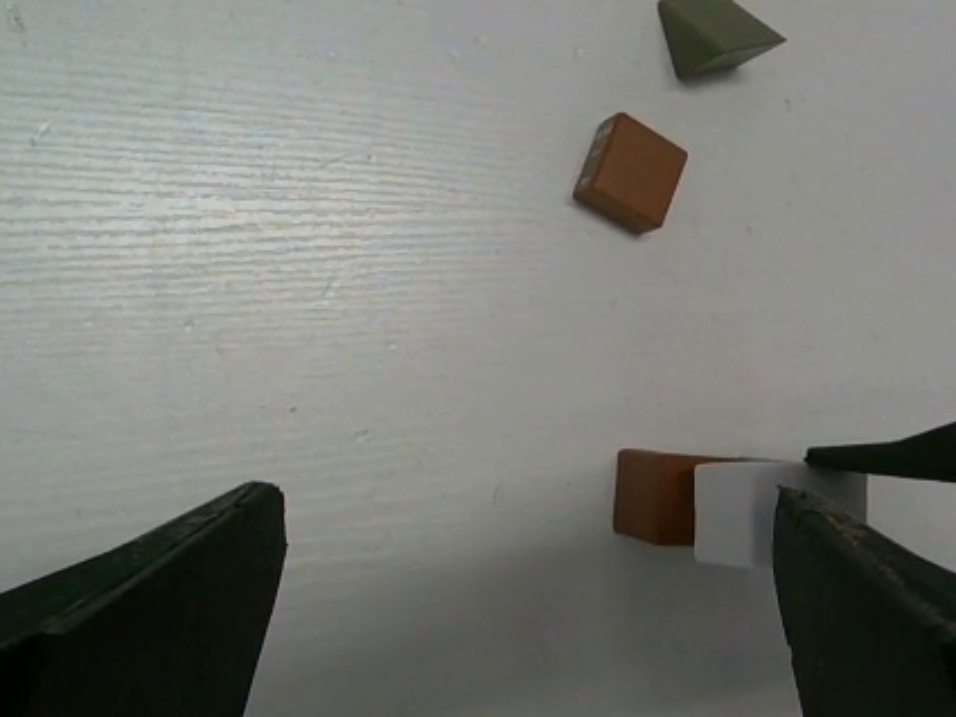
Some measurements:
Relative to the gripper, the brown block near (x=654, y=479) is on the right.
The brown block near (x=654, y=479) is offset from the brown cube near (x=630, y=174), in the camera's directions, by 0.3 in to the right, 4.0 in down and 0.3 in back.
